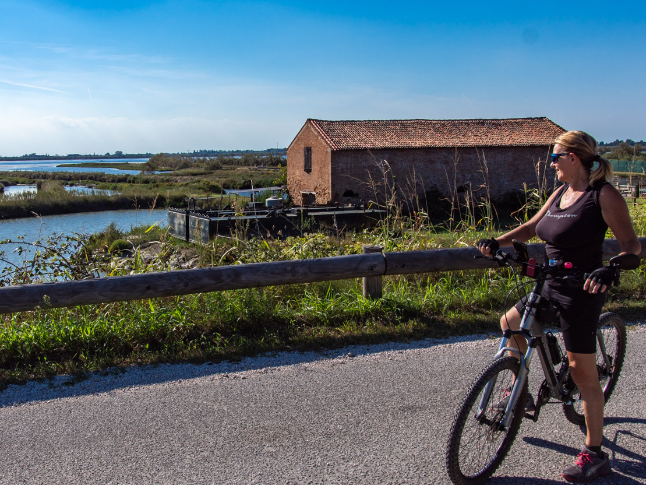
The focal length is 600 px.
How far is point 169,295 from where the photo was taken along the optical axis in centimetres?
541

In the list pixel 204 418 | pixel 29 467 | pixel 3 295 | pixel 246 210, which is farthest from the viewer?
pixel 246 210

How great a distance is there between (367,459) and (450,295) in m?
3.47

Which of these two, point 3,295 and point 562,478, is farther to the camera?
point 3,295

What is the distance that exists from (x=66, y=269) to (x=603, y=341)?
5.64 m

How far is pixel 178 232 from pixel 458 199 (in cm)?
2466

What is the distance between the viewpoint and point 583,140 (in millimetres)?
3290

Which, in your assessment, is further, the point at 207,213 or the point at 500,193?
the point at 500,193

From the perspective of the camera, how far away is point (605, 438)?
12.7ft

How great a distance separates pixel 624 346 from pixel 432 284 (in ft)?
9.92

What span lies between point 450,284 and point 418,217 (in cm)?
196

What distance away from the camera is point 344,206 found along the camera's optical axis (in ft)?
134

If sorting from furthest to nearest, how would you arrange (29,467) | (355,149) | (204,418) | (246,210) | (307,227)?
(355,149)
(246,210)
(307,227)
(204,418)
(29,467)

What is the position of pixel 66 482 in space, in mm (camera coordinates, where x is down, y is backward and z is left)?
(1262, -3060, 1344)

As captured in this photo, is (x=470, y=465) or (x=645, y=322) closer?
(x=470, y=465)

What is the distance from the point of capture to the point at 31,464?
10.6 ft

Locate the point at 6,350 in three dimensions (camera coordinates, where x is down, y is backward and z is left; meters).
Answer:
(0.90, -4.76, 2.63)

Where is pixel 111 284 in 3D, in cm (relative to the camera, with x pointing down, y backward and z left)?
(38, -520, 189)

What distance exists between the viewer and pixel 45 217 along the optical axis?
5086cm

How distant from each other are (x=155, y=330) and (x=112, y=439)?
1811 mm

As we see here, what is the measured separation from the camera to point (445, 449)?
358cm

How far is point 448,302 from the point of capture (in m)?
6.53

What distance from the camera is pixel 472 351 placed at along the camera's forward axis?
531 centimetres
